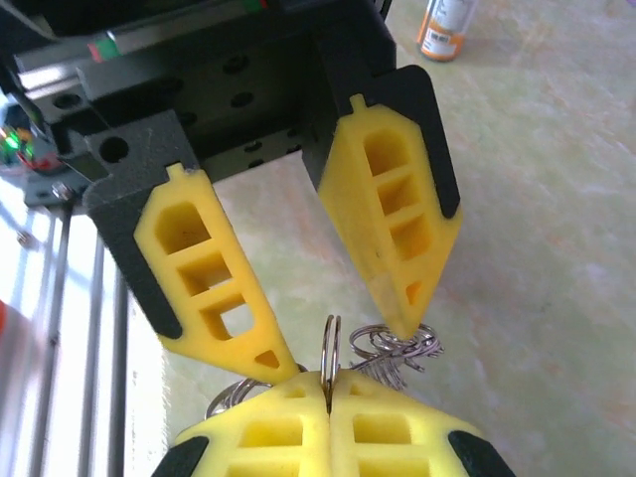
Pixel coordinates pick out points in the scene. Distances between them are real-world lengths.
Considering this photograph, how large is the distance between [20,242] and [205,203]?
327mm

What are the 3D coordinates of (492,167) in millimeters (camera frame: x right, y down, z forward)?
(177, -74, 398)

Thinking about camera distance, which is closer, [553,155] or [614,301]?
[614,301]

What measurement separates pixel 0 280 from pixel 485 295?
1.307ft

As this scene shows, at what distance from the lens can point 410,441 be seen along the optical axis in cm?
6.9

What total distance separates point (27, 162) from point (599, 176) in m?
0.568

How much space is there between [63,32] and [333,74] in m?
0.062

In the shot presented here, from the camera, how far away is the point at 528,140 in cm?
42.0

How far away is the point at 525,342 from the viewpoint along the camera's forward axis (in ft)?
1.014

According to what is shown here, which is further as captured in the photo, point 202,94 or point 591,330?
point 591,330

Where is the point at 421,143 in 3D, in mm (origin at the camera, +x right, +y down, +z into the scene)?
(26, -25, 100)

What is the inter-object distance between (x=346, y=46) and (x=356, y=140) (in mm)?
23

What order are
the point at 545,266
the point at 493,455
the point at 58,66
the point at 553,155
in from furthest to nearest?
the point at 553,155, the point at 545,266, the point at 58,66, the point at 493,455

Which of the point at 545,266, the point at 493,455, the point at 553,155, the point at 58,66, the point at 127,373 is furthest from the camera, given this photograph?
the point at 553,155

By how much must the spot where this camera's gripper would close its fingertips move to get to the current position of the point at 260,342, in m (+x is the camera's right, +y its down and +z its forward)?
(-0.016, -0.011, 0.001)

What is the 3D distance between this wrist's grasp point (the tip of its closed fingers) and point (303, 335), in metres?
0.213

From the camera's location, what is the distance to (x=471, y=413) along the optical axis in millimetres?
280

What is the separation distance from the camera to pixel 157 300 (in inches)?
3.46

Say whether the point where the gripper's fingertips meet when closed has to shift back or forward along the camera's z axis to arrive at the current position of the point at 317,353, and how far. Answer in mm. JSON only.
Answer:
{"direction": "forward", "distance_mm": 203}

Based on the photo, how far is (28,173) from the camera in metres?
0.354

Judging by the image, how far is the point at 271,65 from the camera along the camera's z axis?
98mm

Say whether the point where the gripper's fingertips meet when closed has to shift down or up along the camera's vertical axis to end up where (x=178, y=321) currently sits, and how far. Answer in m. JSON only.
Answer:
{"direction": "up", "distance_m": 0.017}

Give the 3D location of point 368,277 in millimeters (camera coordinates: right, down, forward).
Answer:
(15, 12, 125)

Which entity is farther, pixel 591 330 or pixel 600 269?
pixel 600 269

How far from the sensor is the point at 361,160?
0.318 feet

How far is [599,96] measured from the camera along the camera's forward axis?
1.522 feet

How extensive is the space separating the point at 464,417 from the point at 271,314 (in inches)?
9.65
